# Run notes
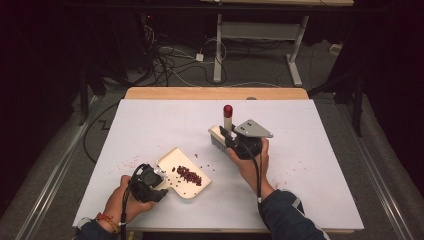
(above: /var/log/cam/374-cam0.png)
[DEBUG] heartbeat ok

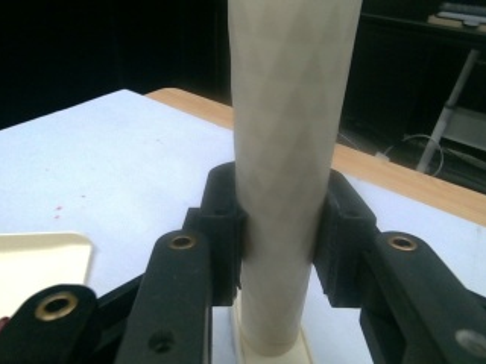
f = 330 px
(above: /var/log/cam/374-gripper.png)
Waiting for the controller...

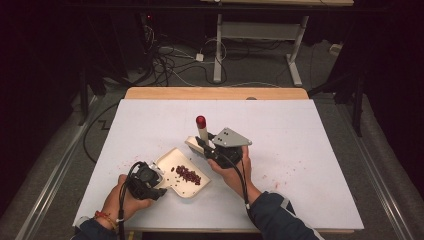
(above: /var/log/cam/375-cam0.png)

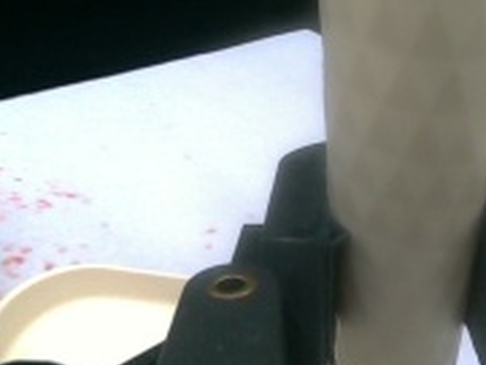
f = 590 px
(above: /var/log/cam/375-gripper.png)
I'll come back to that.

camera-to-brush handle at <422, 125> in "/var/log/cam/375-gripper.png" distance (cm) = 7
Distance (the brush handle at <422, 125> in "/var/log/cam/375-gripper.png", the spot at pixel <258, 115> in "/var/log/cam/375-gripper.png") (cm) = 34
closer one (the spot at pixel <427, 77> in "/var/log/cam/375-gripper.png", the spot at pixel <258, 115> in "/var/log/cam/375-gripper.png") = spot at pixel <427, 77> in "/var/log/cam/375-gripper.png"
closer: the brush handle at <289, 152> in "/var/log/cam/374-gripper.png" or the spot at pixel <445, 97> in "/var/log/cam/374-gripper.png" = brush handle at <289, 152> in "/var/log/cam/374-gripper.png"
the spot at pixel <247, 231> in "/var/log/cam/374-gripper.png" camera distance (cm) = 9
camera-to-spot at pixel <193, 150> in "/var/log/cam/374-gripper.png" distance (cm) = 40
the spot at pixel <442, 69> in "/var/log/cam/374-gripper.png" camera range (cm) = 134
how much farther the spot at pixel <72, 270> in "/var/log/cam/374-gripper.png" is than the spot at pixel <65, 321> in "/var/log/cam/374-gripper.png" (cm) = 19
